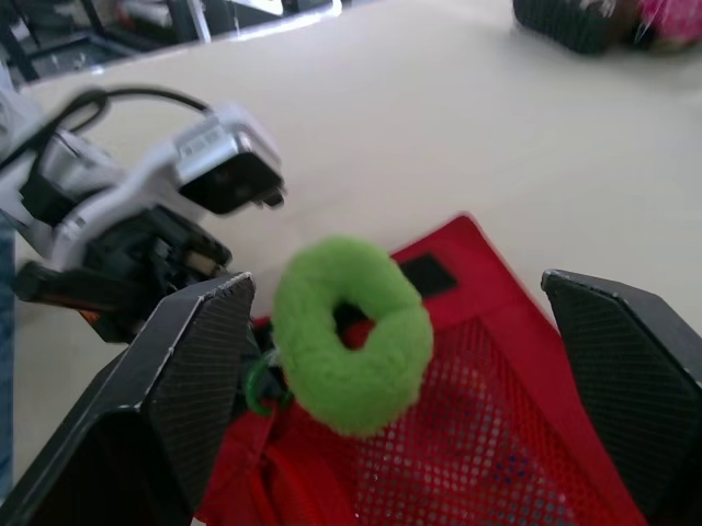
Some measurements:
From the viewpoint of this photo, the point at (78, 215) is twenty centimetres away.
From the viewpoint of this photo, the point at (248, 185) is twenty-three centimetres away.
From the viewpoint of this photo, the point at (54, 237) is twenty-three centimetres away.
From the viewpoint of this photo, the point at (626, 306) is seven centimetres away.
